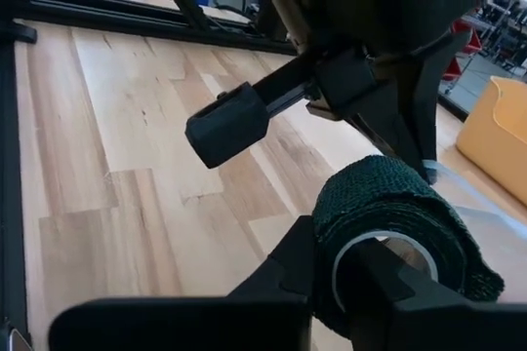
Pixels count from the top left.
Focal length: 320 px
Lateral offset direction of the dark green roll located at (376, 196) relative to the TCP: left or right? To center on the dark green roll located at (376, 196), the arm must translate right.
